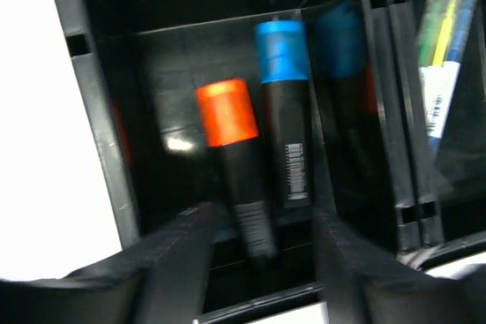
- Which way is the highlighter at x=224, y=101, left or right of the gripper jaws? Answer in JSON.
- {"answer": "left"}
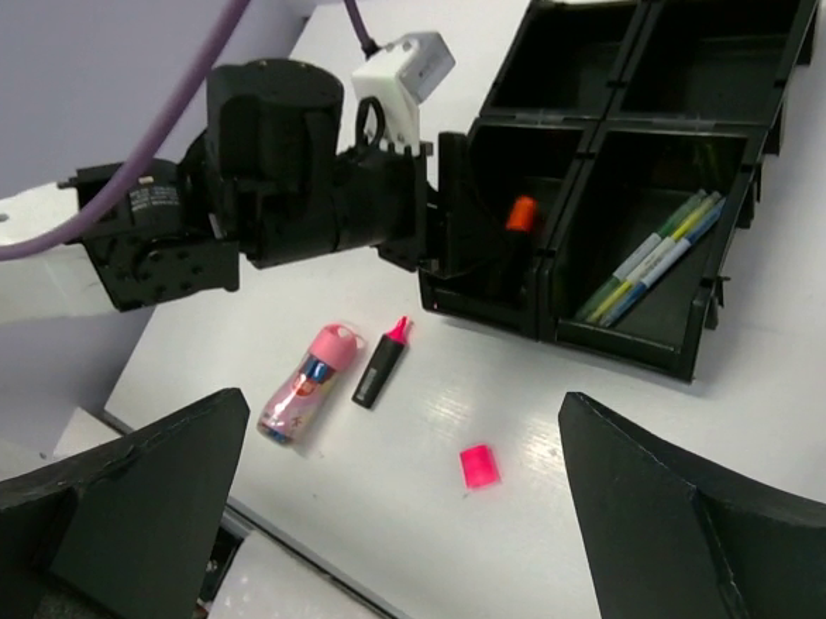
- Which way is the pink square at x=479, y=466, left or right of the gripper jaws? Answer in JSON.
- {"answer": "right"}
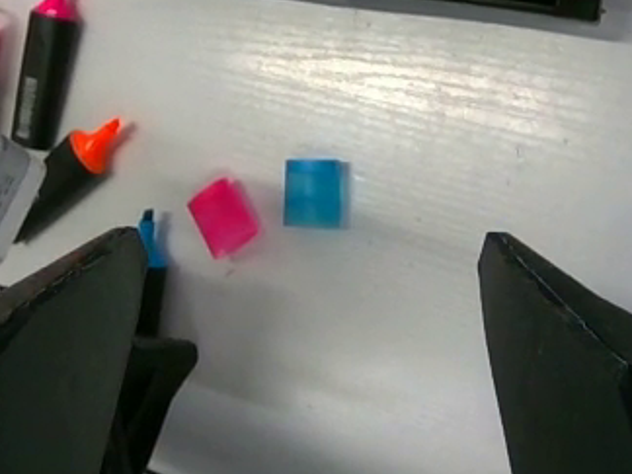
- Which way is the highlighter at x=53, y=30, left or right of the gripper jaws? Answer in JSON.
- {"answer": "left"}
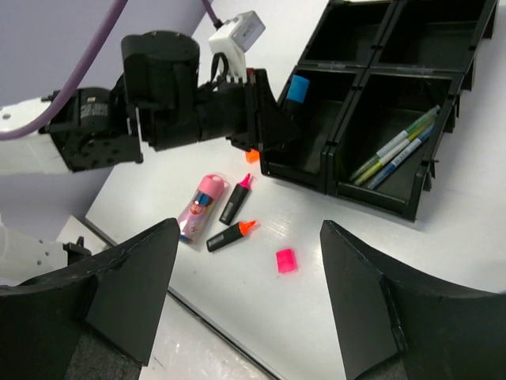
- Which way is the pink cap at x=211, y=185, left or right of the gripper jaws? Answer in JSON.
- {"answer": "left"}
